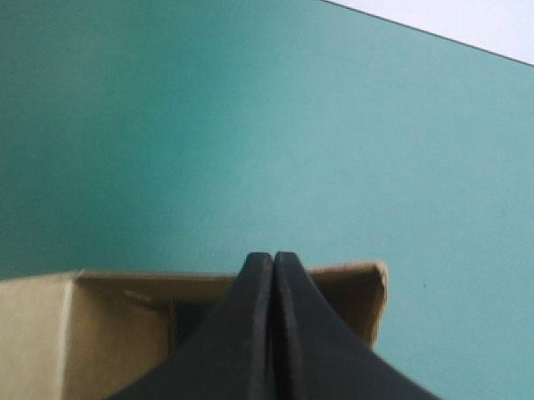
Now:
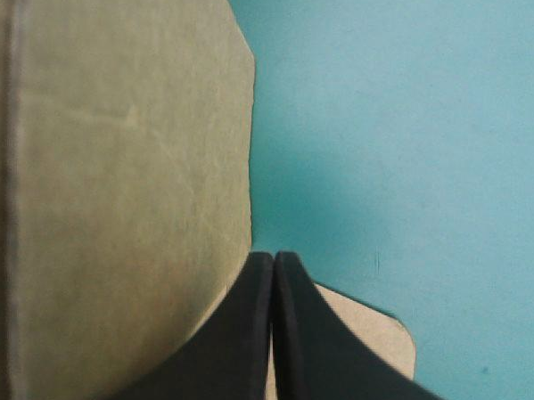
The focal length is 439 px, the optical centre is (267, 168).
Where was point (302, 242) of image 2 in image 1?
out of view
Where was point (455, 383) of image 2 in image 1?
out of view
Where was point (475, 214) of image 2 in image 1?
out of view
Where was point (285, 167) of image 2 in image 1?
out of view
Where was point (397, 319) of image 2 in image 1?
out of view
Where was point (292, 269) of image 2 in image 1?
on the gripper
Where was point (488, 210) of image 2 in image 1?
out of view
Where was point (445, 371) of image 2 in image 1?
out of view
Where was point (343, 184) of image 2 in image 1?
out of view
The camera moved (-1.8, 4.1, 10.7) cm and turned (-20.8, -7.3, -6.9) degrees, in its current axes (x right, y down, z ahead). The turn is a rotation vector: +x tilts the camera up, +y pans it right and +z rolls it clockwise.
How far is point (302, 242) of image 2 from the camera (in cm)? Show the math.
In image 1: out of view, so can't triangulate
Estimated depth ≈ 22.7 cm
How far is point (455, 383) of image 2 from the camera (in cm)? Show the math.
In image 1: out of view, so can't triangulate
Estimated depth ≈ 22.5 cm
